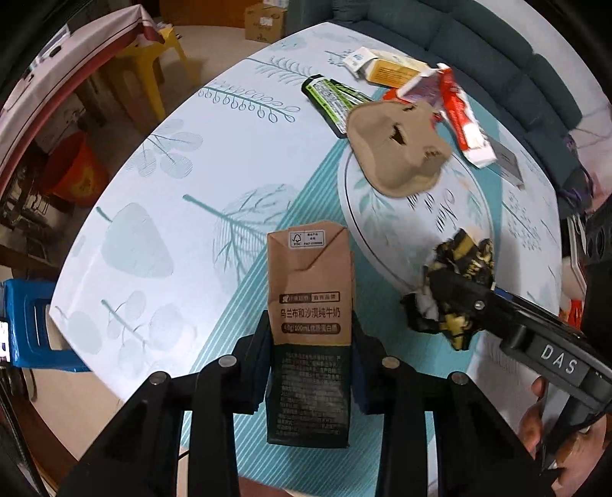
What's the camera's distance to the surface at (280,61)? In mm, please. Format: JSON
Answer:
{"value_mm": 232}
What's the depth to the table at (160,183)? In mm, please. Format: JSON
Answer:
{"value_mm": 173}
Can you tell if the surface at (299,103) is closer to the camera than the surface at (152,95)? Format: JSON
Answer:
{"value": true}
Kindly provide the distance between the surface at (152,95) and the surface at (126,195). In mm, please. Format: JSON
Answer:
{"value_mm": 1100}
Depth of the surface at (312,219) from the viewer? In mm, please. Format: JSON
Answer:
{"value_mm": 183}
